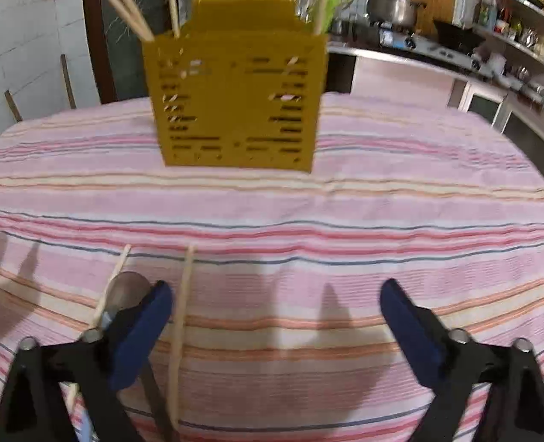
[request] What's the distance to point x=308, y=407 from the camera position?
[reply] The camera is 4.5 in from point x=308, y=407.
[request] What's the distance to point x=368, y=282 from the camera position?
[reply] The camera is 6.5 in from point x=368, y=282.
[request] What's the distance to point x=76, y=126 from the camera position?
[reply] The camera is 12.3 in from point x=76, y=126.
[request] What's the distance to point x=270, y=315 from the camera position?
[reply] The camera is 5.9 in from point x=270, y=315.
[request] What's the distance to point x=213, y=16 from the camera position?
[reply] The camera is 7.9 in from point x=213, y=16.
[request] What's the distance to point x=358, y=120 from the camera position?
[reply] The camera is 12.3 in from point x=358, y=120.
